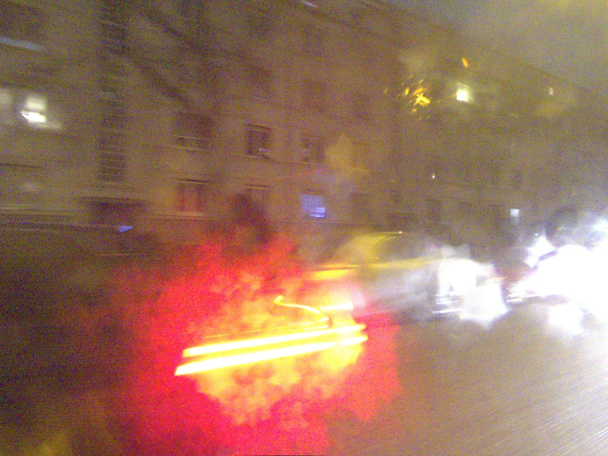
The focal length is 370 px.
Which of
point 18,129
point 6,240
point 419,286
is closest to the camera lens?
point 6,240

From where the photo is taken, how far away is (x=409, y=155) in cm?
2609

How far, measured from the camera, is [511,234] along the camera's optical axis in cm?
2048

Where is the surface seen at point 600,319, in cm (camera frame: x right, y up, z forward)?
(503, -149, 660)

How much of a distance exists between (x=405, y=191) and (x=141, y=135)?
676 inches

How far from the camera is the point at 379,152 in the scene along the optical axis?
2436cm

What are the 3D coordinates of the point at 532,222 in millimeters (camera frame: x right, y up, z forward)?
(14636, 362, 24746)

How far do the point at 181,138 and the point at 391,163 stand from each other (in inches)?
563

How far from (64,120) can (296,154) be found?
36.5ft

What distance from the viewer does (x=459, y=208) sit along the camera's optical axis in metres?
29.3

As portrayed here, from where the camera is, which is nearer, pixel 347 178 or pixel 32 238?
pixel 32 238

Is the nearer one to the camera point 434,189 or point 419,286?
point 419,286

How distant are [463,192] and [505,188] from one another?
557cm

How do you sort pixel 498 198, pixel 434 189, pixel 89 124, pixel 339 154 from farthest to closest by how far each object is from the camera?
pixel 498 198, pixel 434 189, pixel 339 154, pixel 89 124

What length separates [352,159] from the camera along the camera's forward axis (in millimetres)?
26878

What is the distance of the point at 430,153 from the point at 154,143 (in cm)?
1932

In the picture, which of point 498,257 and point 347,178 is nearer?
point 498,257

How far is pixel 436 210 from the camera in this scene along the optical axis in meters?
27.7

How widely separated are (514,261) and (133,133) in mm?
15333

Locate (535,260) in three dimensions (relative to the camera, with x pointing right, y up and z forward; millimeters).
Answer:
(5586, -762, 9327)

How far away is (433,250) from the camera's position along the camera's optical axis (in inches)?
279

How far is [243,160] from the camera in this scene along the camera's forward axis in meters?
19.1

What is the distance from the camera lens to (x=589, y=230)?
27.1 meters
